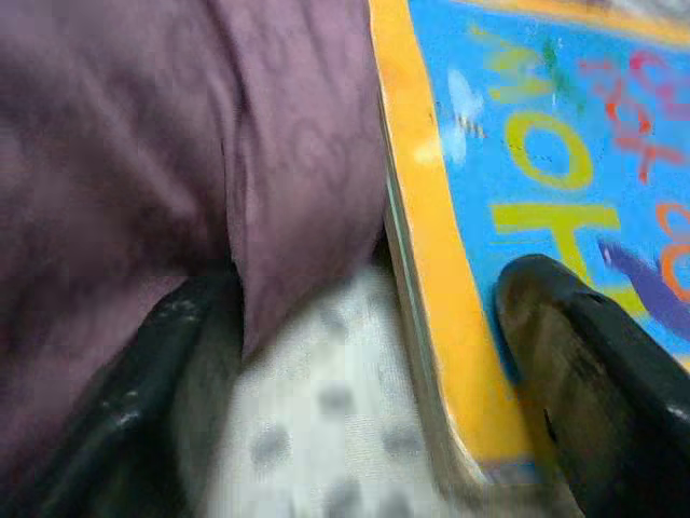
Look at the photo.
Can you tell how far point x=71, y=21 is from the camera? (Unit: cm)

7 cm

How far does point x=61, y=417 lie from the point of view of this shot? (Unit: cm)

7 cm

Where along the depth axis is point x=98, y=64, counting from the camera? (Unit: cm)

7 cm

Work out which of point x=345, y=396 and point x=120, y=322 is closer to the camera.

point x=120, y=322

